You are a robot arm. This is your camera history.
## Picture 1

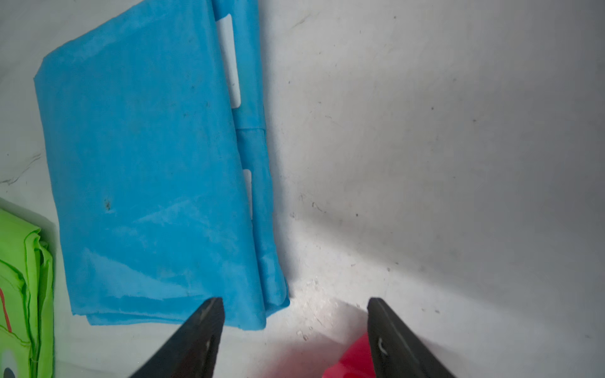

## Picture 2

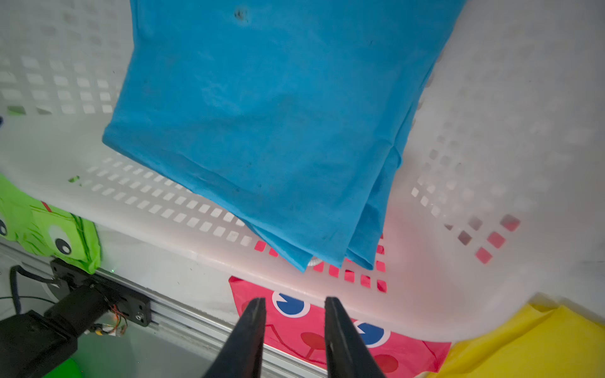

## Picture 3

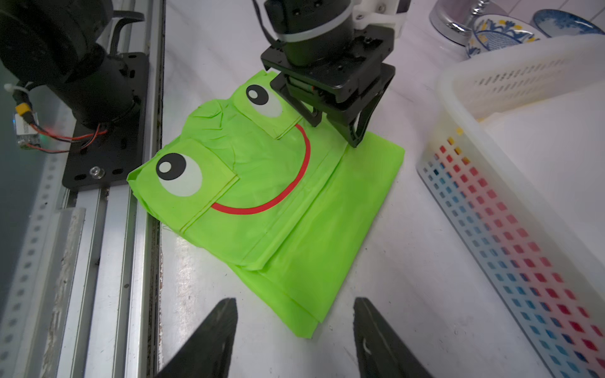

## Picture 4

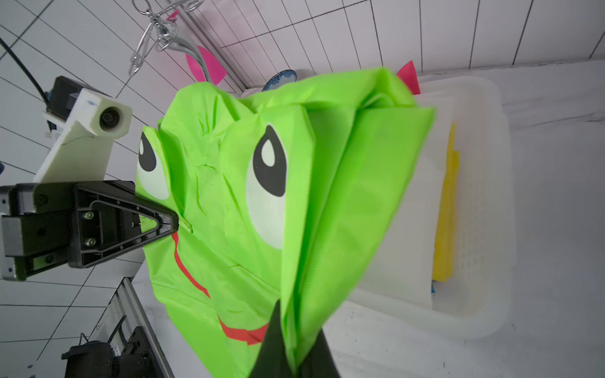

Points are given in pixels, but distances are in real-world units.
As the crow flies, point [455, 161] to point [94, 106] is 338 millimeters.
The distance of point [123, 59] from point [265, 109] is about 676 millimeters.
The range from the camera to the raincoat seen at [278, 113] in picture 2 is 146 millimeters.
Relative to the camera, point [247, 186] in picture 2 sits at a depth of 141 millimeters.
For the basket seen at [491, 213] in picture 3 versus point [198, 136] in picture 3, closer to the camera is the basket seen at [491, 213] in picture 3.
